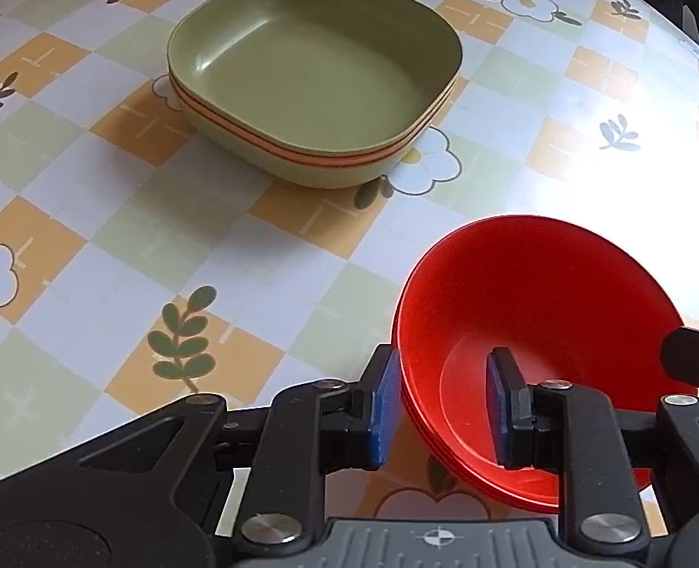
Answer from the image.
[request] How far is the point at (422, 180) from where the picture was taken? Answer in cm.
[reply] About 30.5 cm
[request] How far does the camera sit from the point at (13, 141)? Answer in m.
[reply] About 0.285 m
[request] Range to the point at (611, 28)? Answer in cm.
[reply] About 43.2 cm
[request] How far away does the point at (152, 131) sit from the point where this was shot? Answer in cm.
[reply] About 30.1 cm
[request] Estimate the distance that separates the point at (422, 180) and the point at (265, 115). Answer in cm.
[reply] About 9.3 cm
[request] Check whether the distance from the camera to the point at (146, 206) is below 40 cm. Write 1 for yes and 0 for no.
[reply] 1
